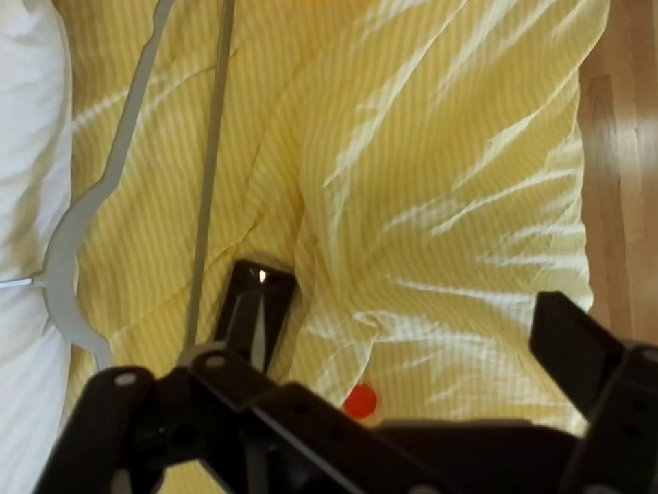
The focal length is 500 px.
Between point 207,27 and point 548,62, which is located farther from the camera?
point 548,62

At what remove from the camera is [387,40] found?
361mm

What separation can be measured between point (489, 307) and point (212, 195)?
0.822 ft

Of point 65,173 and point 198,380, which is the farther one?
point 65,173

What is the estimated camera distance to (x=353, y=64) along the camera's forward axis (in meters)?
0.363

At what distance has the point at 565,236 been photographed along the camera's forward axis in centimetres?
45.5

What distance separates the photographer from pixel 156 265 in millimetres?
425

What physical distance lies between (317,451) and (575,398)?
3.55 inches

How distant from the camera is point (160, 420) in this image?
10.8 centimetres

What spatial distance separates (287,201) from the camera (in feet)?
1.335

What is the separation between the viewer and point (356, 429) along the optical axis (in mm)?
87

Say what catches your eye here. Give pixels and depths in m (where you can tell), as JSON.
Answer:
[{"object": "red token", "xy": [359, 401], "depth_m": 0.466}, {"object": "gray hanger", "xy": [60, 275]}, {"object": "yellow blanket", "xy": [426, 206], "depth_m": 0.391}]

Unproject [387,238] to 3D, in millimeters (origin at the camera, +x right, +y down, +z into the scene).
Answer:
(45, -7, 394)

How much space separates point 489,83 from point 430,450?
14.43 inches

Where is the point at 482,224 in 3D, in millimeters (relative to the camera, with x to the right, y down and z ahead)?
(123, -18, 411)

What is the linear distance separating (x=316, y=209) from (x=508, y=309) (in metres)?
0.191

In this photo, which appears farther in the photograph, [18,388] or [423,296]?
[423,296]

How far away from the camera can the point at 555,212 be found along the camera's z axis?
1.452 ft
